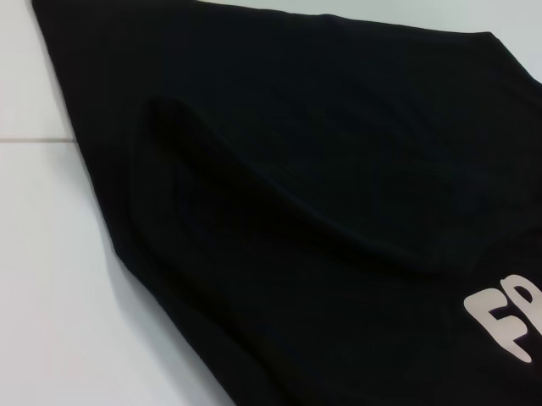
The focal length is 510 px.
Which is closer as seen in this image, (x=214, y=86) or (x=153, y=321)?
(x=153, y=321)

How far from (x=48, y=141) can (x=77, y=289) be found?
0.317 ft

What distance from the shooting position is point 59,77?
31.5cm

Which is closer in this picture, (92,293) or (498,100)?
(92,293)

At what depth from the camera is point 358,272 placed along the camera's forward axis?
0.28m

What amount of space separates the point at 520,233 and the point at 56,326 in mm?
297

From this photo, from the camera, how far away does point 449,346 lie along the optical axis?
0.860 ft

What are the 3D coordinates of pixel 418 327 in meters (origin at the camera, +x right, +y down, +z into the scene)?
(0.078, 0.063, 0.266)

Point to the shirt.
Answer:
(322, 194)

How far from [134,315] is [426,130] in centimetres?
27.0

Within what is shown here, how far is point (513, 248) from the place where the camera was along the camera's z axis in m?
0.34

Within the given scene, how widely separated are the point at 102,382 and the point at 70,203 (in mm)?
95

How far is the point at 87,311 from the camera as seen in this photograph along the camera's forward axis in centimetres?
22.0

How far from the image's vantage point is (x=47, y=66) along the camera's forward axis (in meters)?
0.32

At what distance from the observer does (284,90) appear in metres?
0.38

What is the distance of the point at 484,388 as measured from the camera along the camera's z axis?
25.3 centimetres

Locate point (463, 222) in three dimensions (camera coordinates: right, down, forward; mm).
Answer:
(129, 11, 339)

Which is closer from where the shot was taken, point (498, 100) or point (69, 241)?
point (69, 241)
